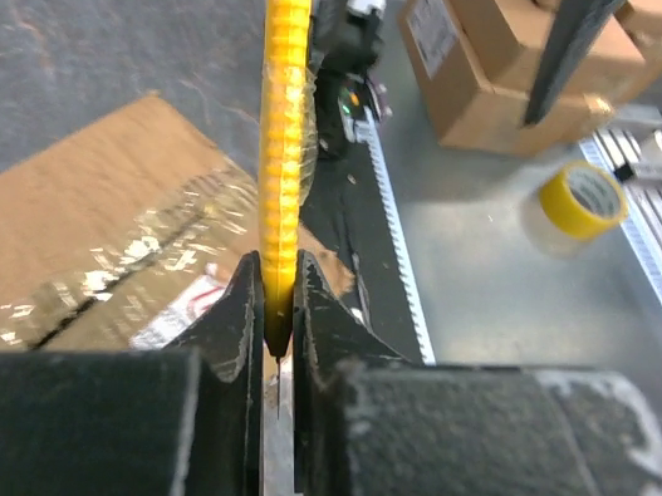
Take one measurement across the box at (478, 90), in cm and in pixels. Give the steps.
Real span ≈ 28.1 cm
Opposite edges: (400, 25), (547, 147)
Span in pixels = √((547 − 400)² + (147 − 25)²) = 191 px
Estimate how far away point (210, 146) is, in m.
0.326
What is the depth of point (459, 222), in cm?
59.3
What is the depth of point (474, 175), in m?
0.644
